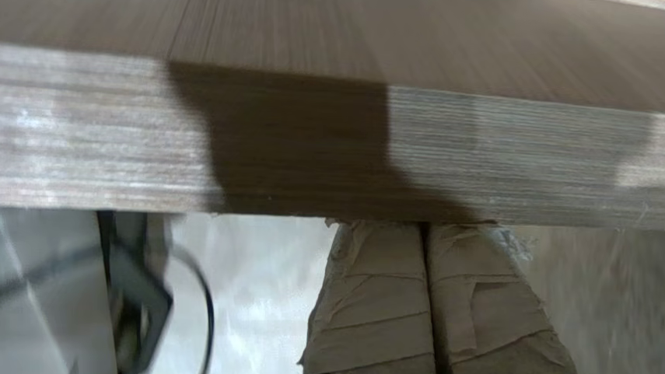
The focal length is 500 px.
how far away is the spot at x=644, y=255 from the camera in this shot 33.4 centimetres.
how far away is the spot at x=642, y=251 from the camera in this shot 33.6 centimetres.
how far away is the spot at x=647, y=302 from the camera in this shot 32.6 centimetres.
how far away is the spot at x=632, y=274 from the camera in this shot 34.0 centimetres.
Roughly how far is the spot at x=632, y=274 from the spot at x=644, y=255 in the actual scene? 1.6 centimetres.
